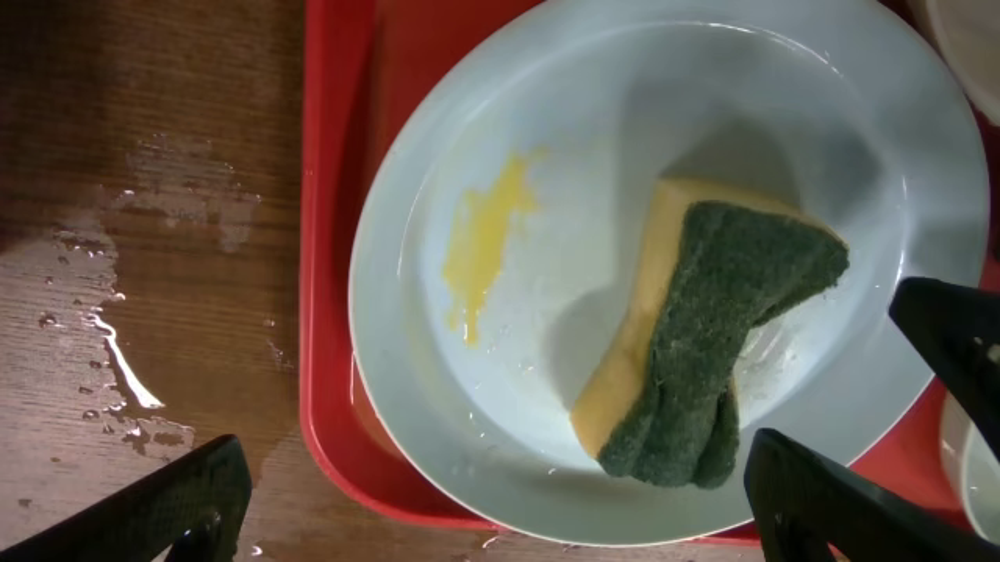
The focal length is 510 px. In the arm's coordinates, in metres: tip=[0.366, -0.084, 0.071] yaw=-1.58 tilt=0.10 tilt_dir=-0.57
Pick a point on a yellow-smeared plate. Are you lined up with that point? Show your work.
Yellow-smeared plate: pixel (516, 359)
Going straight down, the gripper lands at: (485, 297)
Gap right in the picture ≈ 0.011 m
Gap up in the picture ≈ -0.024 m
Picture right, in the arm's axes = (cos(yaw), sin(yaw)) = (cos(-1.58), sin(-1.58)) = (-0.009, -1.000)
Picture up, in the arm's axes = (-sin(yaw), cos(yaw)) = (1.000, -0.009)
Move = gap right × picture right + gap up × picture up = 0.011 × (-0.009, -1.000) + (-0.024) × (1.000, -0.009) = (-0.024, -0.011) m
Goal = tip + move = (0.366, -0.084) + (-0.024, -0.011) = (0.342, -0.095) m
Distance to move = √((-0.024)² + (-0.011)²) = 0.026 m
Lined up (within 0.02 m)? 0.026 ≥ 0.02, so no
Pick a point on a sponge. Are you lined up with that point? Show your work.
Sponge: pixel (703, 344)
Going straight down, the gripper lands at: (485, 297)
Gap right in the picture ≈ 0.061 m
Gap up in the picture ≈ -0.002 m
Picture right, in the arm's axes = (cos(yaw), sin(yaw)) = (cos(-1.58), sin(-1.58)) = (-0.009, -1.000)
Picture up, in the arm's axes = (-sin(yaw), cos(yaw)) = (1.000, -0.009)
Move = gap right × picture right + gap up × picture up = 0.061 × (-0.009, -1.000) + (-0.002) × (1.000, -0.009) = (-0.003, -0.061) m
Goal = tip + move = (0.366, -0.084) + (-0.003, -0.061) = (0.363, -0.145) m
Distance to move = √((-0.003)² + (-0.061)²) = 0.061 m
Lined up (within 0.02 m)? 0.061 ≥ 0.02, so no
